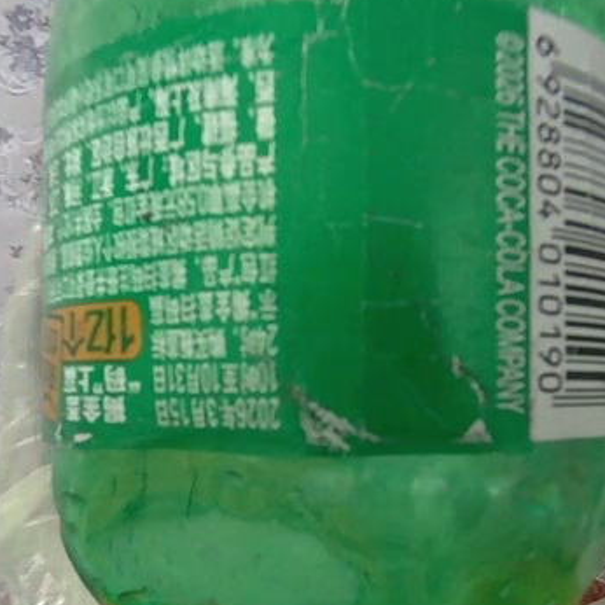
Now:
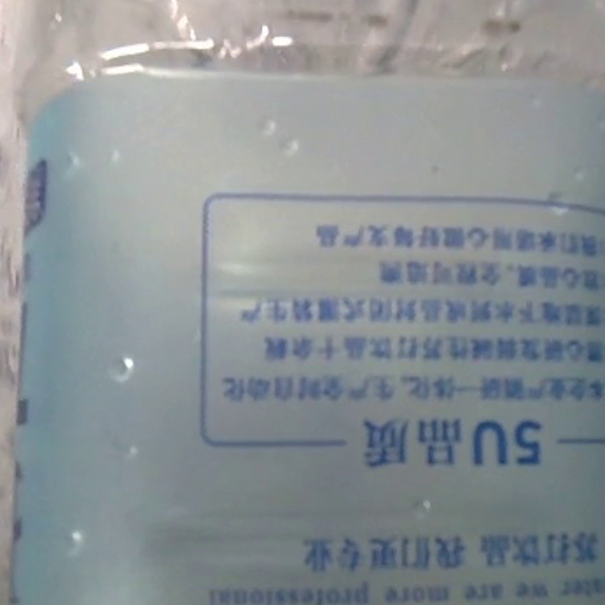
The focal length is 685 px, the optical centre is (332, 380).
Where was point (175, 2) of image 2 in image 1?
out of view
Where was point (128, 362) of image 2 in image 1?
out of view
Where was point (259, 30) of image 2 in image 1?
out of view
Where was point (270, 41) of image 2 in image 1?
out of view
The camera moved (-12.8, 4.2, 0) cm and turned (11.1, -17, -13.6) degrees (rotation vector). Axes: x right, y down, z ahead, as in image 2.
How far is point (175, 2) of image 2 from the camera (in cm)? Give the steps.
Same point in image 1: out of view, so can't triangulate
Estimated depth ≈ 6.1 cm
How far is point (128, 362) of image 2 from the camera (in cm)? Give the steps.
Same point in image 1: out of view, so can't triangulate
Estimated depth ≈ 5.5 cm
